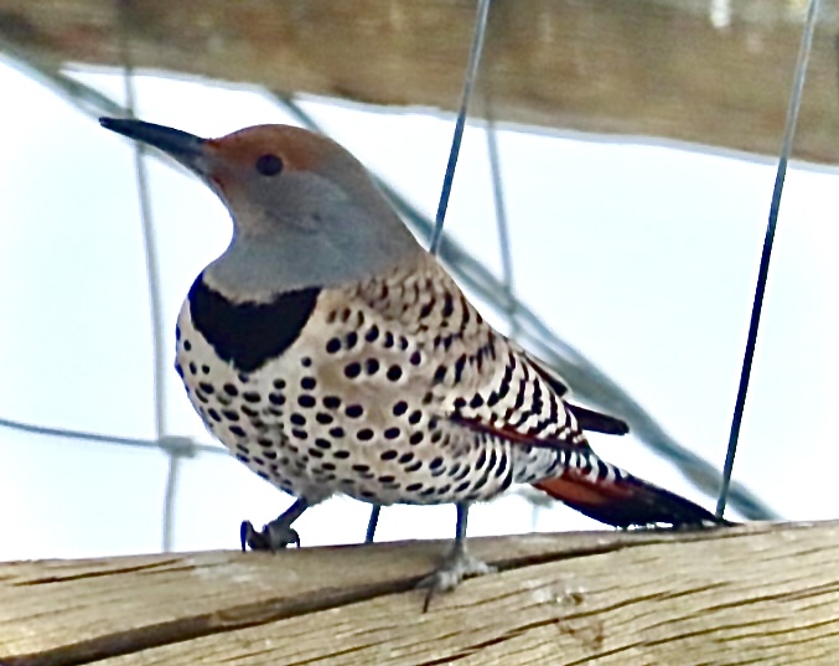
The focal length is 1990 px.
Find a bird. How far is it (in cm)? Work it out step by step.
Pixel: (368, 356)
Edges: (101, 123), (710, 525)
Size in pixels = √((710 - 101)² + (525 - 123)²) = 730 px
Real size ≈ 26.5 cm
Distance from the camera = focal length · real size / size in pixels = 1990 · 26.5 / 730 = 72.2 cm
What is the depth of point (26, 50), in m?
0.948
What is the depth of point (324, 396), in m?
0.702
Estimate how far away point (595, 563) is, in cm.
75.7
